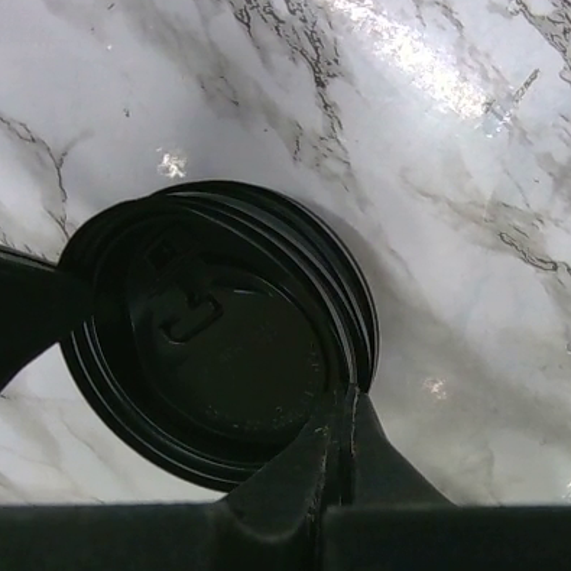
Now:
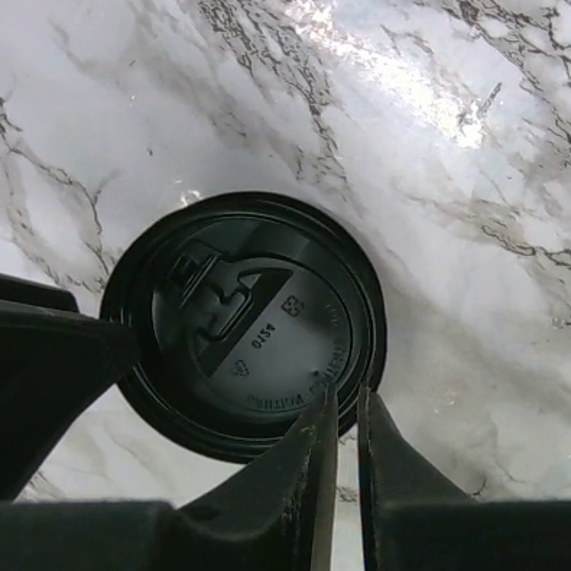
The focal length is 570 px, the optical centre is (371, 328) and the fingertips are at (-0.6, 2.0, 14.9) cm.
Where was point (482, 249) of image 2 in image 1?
[497, 258]
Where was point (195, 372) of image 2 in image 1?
[160, 373]
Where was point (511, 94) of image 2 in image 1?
[548, 84]
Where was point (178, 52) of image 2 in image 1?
out of view
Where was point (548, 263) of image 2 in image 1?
[570, 281]
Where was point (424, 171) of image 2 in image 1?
[439, 164]
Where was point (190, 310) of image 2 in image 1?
[158, 300]
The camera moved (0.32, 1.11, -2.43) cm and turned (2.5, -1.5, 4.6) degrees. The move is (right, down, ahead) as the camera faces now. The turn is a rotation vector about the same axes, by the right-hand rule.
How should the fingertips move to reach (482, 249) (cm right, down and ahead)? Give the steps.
Match in image 1: (497, 258)
Lens distortion: small
Without the rotation = (497, 258) rotated by (-2.5, 1.5, -4.6) degrees = (507, 272)
Disparity in x = 507 - 482 = 25 px
Pixels from centre = 507 - 371 = 136 px
Depth = (focal length * move right - pixels from centre * move ahead) / disparity = (570 * 0.32 - 136 * (-2.43)) / 25 = (182.4 - (-330.48)) / 25 = 512.88 / 25 = 20.5 cm
Right of the camera = (x - centre x) * depth / focal length = (482 - 371) * 20.5 / 570 = 4.0 cm
Down from the camera = (y - centre y) * depth / focal length = (249 - 328) * 20.5 / 570 = -2.8 cm
Offset = (right, down, depth) - fingertips = (4.0, -2.8, 20.5) - (-0.6, 2.0, 14.9) = (4.6, -4.8, 5.6) cm
Is that point where the fingertips would close? no
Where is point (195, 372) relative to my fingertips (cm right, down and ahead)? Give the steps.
Match in image 1: (160, 373)
Lens distortion: small
Without the rotation = (160, 373) rotated by (-2.5, 1.5, -4.6) degrees = (181, 414)
Disparity in y = 414 - 372 = 42 px
Pixels from centre = 414 - 328 = 86 px
Depth = (focal length * move down - pixels from centre * move ahead) / disparity = (570 * 1.11 - 86 * (-2.43)) / 42 = (632.7 - (-208.98)) / 42 = 841.68 / 42 = 20.0 cm
Right of the camera = (x - centre x) * depth / focal length = (195 - 371) * 20.0 / 570 = -6.2 cm
Down from the camera = (y - centre y) * depth / focal length = (372 - 328) * 20.0 / 570 = 1.5 cm
Offset = (right, down, depth) - fingertips = (-6.2, 1.5, 20.0) - (-0.6, 2.0, 14.9) = (-5.6, -0.5, 5.1) cm
Is that point where the fingertips would close? no
